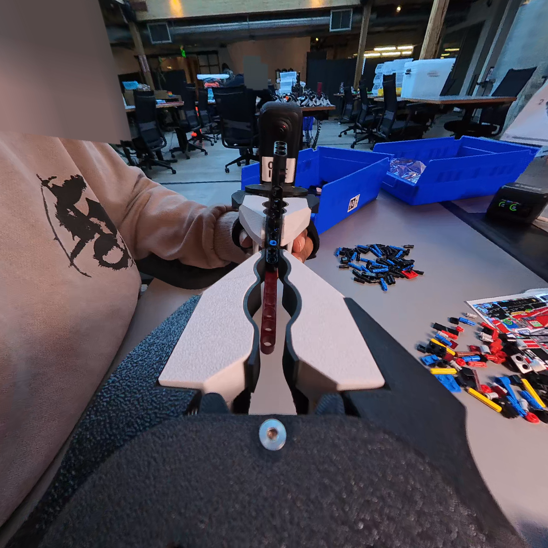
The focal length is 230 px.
**Question:** Camera distance of point column 532, row 363?
a. 41.5 cm b. 22.3 cm
**Answer:** b

**Question:** Give me the depth of point column 445, row 118.
a. 173.4 cm b. 258.9 cm c. 577.4 cm d. 386.6 cm
**Answer:** d

**Question:** For this photo, is point column 8, row 390 or point column 478, row 99 closer to the camera?
a. point column 478, row 99 b. point column 8, row 390
**Answer:** b

**Question:** the depth at point column 491, row 4?
a. 440.0 cm b. 237.0 cm
**Answer:** a

